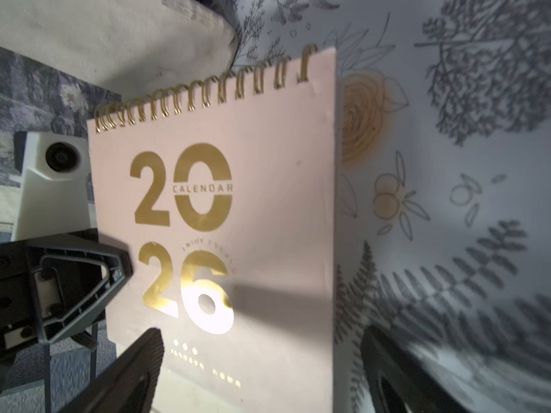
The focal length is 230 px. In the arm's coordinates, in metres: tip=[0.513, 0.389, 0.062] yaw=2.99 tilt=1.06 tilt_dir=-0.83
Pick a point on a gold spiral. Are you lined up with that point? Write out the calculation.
Gold spiral: pixel (121, 109)
Spot straight below the gripper: (260, 340)
Offset right in the image ≈ -0.048 m
Offset up in the image ≈ 0.099 m
Image right, in the arm's axes = (cos(yaw), sin(yaw)) = (cos(2.99), sin(2.99)) = (-0.989, 0.151)
Image up, in the arm's axes = (-sin(yaw), cos(yaw)) = (-0.151, -0.989)
Move = offset right × image right + offset up × image up = -0.048 × (-0.989, 0.151) + 0.099 × (-0.151, -0.989) = (0.033, -0.105) m
New position = tip + move = (0.513, 0.389) + (0.033, -0.105) = (0.546, 0.284) m
Distance to move = √(0.033² + (-0.105)²) = 0.110 m
Lined up (within 0.02 m)? 0.110 ≥ 0.02, so no
